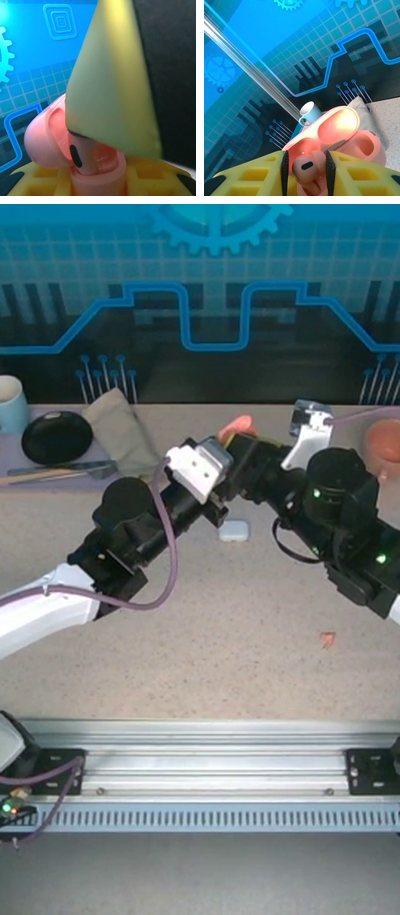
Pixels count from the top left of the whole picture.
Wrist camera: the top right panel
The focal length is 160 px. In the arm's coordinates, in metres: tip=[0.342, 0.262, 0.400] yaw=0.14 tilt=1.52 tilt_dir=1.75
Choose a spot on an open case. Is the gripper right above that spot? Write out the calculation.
Open case: pixel (343, 124)
Spot straight below the gripper: (314, 165)
Offset right in the picture ~ 0.025 m
Offset up in the picture ~ 0.019 m
Picture right, in the arm's axes = (cos(yaw), sin(yaw)) = (cos(0.14), sin(0.14)) = (0.990, 0.140)
Picture up, in the arm's axes = (-sin(yaw), cos(yaw)) = (-0.140, 0.990)
Move = offset right * picture right + offset up * picture up = 0.025 * (0.990, 0.140) + 0.019 * (-0.140, 0.990) = (0.022, 0.022) m
Goal = tip + move = (0.342, 0.262) + (0.022, 0.022) = (0.364, 0.284) m
Distance to move = sqrt(0.022**2 + 0.022**2) = 0.031 m
Lined up (within 0.02 m)? 0.031 >= 0.02, so no
